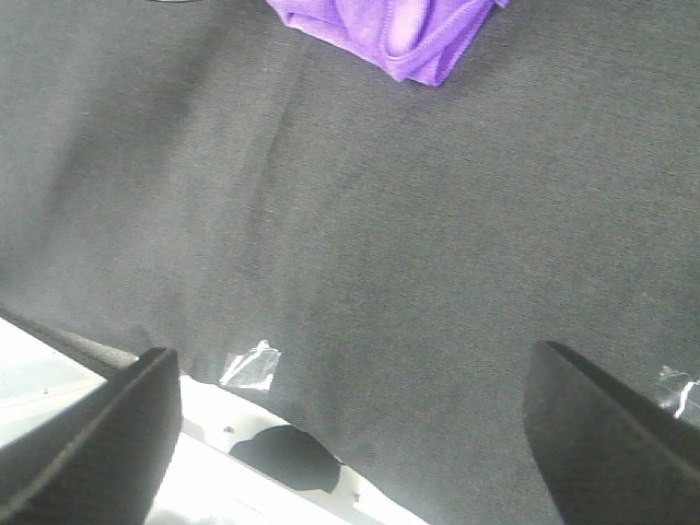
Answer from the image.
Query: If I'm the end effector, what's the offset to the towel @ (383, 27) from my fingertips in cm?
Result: right: 2.9, up: 7.6, forward: 31.0
